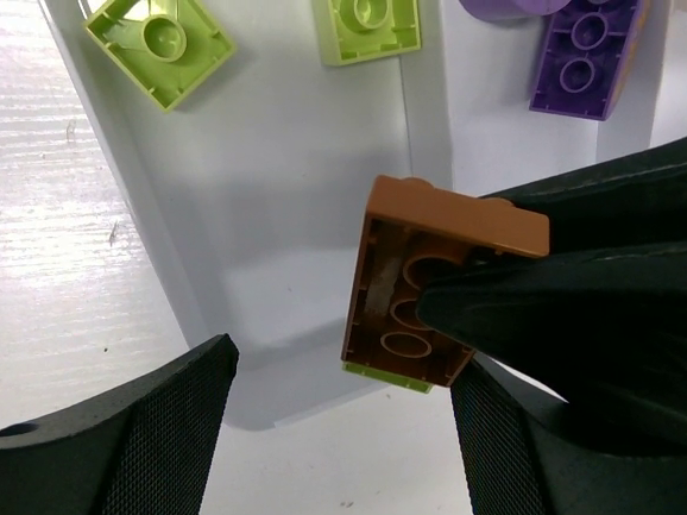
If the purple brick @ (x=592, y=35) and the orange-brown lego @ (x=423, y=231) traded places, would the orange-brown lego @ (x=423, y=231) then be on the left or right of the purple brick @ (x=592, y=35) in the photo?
right
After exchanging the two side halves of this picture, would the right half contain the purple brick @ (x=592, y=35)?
no
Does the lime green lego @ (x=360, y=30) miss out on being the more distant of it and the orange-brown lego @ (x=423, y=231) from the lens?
no
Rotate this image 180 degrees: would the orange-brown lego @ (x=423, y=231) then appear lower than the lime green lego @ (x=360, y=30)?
no
